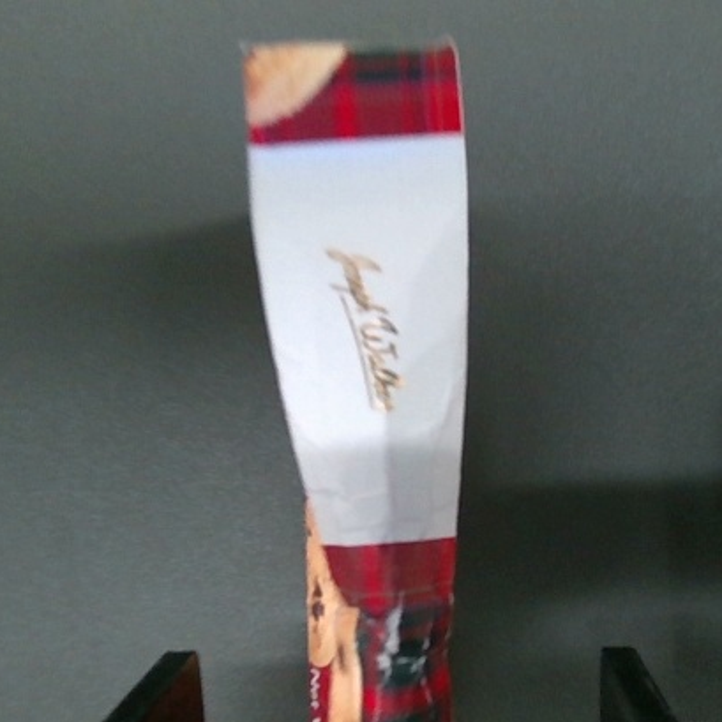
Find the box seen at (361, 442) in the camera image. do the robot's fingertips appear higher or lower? Lower
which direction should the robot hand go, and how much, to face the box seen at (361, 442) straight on 0.1 centimetres to the left, 6.0 centimetres up
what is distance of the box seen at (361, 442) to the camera Approximately 10.6 centimetres
